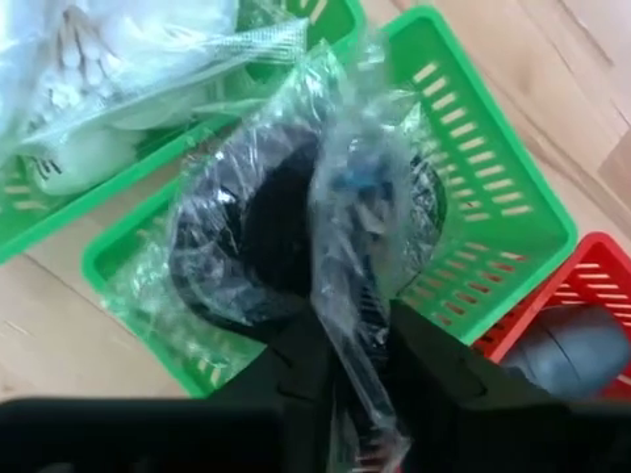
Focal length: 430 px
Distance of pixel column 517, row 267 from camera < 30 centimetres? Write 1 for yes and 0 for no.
1
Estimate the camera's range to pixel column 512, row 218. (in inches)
7.3 inches.
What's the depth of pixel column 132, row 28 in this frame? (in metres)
0.124 metres.
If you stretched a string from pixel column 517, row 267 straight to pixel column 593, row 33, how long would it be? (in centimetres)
15.5 centimetres.
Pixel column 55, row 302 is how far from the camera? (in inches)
7.3 inches.
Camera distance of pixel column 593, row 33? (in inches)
9.2 inches.
